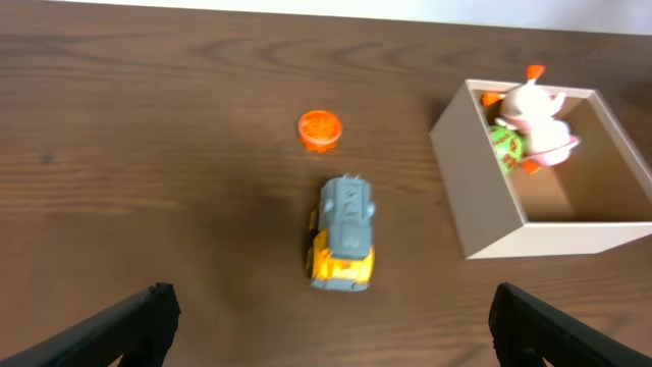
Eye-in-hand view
To move the view from the pink toy over to the orange disc, should the camera pan right or left? left
Suppose a straight sweep across the picture passes the orange disc and then the pink toy. Does it end on the left or right side? right
Which way should the gripper move sideways to bump into the green ball, left or right, from the camera's view? right
Does moving the green ball to the image centre require increasing its x-coordinate? no
